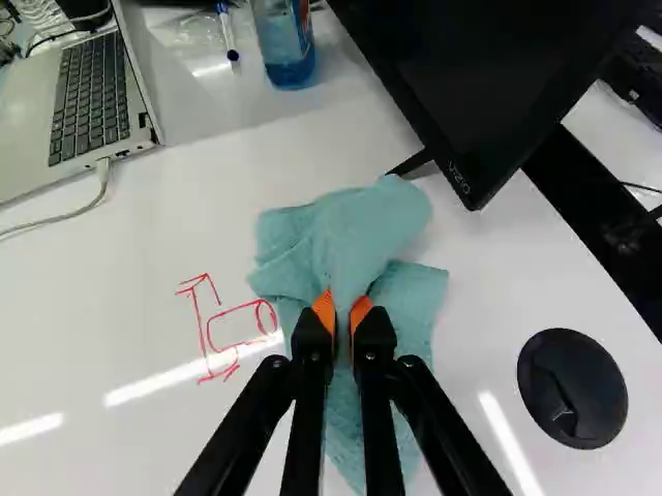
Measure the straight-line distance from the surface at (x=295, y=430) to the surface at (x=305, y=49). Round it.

39 centimeters

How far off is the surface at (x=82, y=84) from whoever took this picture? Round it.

34 centimeters

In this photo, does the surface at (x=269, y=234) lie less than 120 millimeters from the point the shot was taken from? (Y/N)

N

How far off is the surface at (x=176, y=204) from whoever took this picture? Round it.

27 centimeters

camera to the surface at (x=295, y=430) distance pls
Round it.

9 centimeters

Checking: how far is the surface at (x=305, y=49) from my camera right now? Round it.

31 centimeters

